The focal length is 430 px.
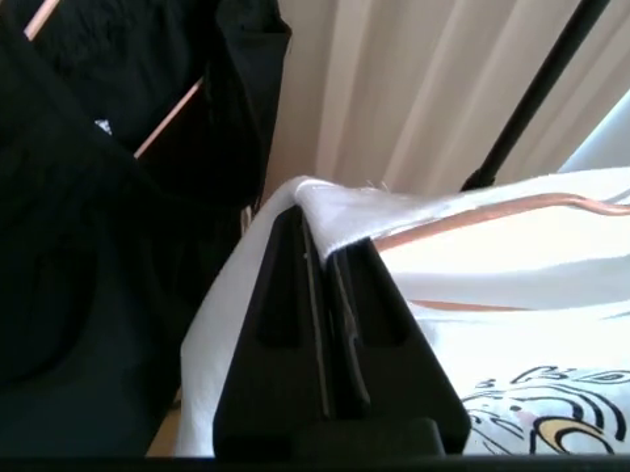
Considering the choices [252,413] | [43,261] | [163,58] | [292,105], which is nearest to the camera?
[252,413]

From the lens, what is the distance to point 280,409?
7.1 centimetres

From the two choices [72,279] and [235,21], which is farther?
[235,21]

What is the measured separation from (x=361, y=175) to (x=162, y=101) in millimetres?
821

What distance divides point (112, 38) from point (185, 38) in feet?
0.242

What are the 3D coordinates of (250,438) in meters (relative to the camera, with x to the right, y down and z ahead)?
(-0.011, 0.033, 0.067)

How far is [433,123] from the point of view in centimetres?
101.9

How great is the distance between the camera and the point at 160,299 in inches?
11.31

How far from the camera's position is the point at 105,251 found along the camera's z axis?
24.6 cm

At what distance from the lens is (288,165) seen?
98.1cm

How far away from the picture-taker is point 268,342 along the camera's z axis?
0.085 meters

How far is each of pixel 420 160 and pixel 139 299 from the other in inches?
38.34

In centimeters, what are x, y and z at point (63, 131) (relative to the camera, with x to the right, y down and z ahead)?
(-12.9, -5.4, 20.6)

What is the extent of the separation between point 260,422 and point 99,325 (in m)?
0.207

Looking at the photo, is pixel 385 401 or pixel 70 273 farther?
pixel 70 273

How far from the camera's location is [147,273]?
0.900ft

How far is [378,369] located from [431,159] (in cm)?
111.8

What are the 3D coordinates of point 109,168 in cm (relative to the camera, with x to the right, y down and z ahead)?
(-11.7, -3.9, 23.2)

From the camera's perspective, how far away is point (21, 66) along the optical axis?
0.181 meters

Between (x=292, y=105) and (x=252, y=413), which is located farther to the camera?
(x=292, y=105)

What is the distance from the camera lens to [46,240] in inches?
8.81

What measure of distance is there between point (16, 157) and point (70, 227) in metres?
0.047

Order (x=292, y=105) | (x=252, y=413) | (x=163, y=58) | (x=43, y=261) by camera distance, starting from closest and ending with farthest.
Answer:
(x=252, y=413) < (x=43, y=261) < (x=163, y=58) < (x=292, y=105)
